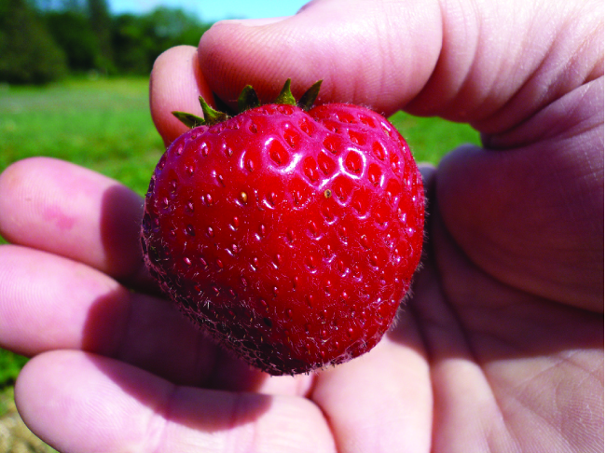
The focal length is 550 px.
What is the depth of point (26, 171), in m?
0.115
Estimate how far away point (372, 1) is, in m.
0.096
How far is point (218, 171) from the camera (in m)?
0.082
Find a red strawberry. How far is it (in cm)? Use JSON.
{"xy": [287, 229], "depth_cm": 8.2}
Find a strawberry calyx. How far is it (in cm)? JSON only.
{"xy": [248, 104], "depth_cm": 9.1}
